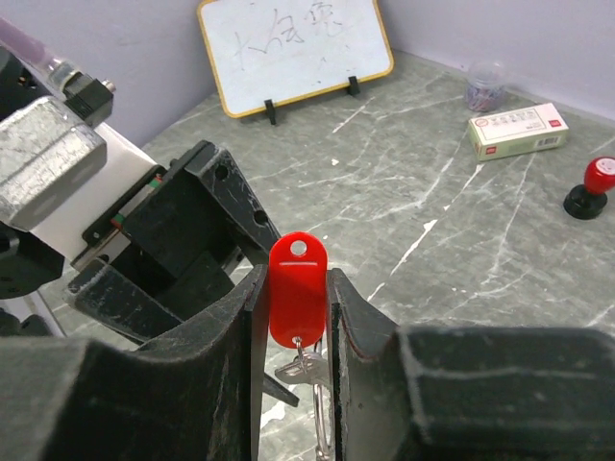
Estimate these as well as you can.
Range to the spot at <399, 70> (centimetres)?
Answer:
67.6 cm
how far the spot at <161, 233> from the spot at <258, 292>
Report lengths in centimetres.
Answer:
8.8 cm
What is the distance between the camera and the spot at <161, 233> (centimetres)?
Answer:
18.1 cm
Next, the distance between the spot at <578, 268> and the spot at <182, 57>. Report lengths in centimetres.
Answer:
69.8 cm
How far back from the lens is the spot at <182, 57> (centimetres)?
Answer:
68.3 cm
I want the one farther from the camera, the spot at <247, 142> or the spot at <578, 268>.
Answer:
The spot at <247, 142>
